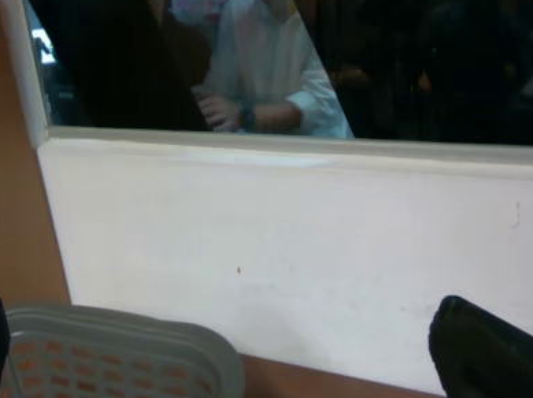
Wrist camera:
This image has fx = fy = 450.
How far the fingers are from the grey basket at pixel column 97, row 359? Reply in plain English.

About 41.5cm straight-line.

